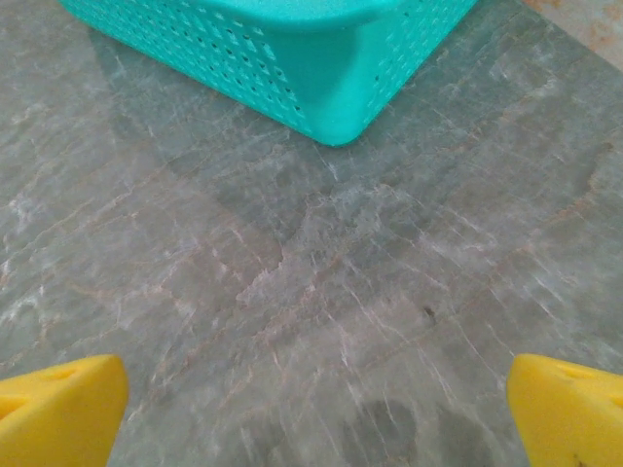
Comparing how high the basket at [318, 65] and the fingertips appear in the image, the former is higher.
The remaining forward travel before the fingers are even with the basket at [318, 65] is 0.091 meters.
